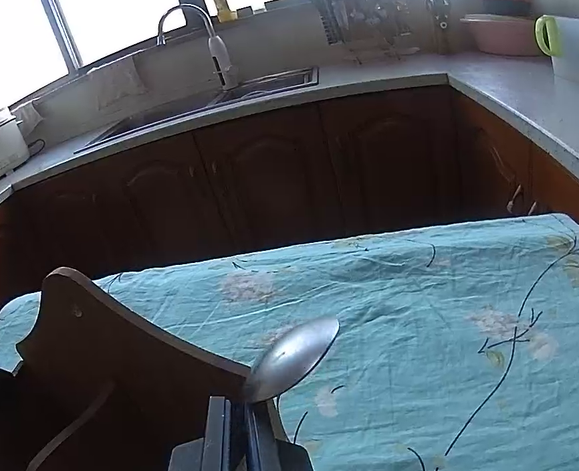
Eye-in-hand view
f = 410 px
How far does the spot at (215, 282) lie from the point of view of this shot?
[A] 619 mm [B] 429 mm
[B]
What's the depth of the spot at (189, 385) in this frame?
[A] 133 mm [B] 66 mm [C] 267 mm
[A]
What's the camera's distance to the spot at (377, 469)?
[A] 218 mm [B] 48 mm [C] 102 mm
[A]
